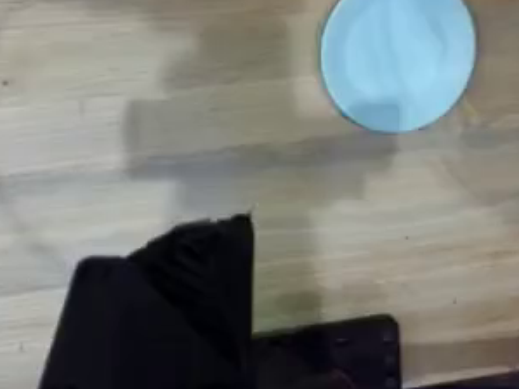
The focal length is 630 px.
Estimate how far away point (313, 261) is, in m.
0.494
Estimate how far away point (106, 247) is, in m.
0.470
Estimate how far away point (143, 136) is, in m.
0.454
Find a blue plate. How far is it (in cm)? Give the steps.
Pixel: (400, 28)
Endpoints: (321, 51), (474, 51)
Size in pixels = 474 - 321 = 153 px
Physical size ≈ 11.3 cm
Distance = focal length × physical size / size in pixels = 630 × 11.3 / 153 = 46.5 cm
